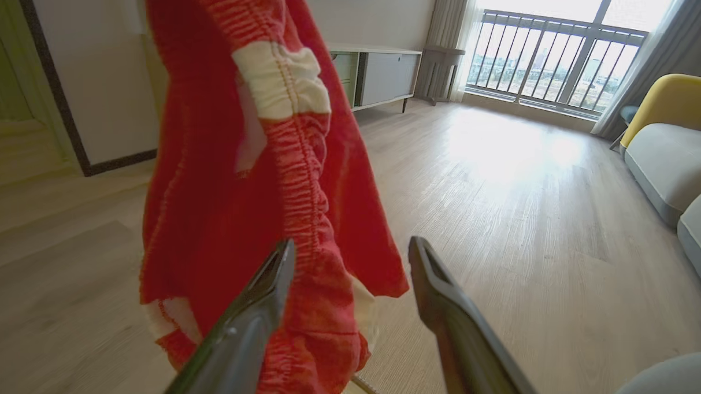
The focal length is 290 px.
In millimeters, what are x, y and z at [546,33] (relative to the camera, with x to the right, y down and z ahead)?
(2058, -1712, 2935)

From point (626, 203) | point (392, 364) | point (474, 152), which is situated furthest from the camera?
point (474, 152)

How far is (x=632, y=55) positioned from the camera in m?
2.651

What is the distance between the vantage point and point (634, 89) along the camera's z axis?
8.394 feet

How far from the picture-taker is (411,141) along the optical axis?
195.0 centimetres

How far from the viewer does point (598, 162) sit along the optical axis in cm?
203.2

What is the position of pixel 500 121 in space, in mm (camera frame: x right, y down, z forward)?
(1475, -749, 2803)

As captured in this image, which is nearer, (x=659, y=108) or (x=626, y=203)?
(x=626, y=203)

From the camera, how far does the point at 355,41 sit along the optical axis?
220.9cm

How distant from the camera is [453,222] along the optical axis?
3.708 feet

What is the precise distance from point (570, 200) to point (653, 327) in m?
0.782

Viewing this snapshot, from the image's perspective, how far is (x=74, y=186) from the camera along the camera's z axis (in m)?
1.072

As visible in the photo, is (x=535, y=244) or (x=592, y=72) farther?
(x=592, y=72)

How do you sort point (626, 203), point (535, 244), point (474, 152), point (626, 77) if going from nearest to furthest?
1. point (535, 244)
2. point (626, 203)
3. point (474, 152)
4. point (626, 77)

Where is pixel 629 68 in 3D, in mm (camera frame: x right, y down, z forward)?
(2680, -1239, 2647)

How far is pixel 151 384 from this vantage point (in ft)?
1.704

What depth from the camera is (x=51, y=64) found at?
38.11 inches

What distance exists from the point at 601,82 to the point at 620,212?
7.626 feet

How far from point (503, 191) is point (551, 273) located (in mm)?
589

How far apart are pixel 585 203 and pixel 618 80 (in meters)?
2.360

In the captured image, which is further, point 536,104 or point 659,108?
point 536,104

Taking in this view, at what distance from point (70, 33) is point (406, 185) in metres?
1.443

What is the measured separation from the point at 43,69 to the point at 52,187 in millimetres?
437
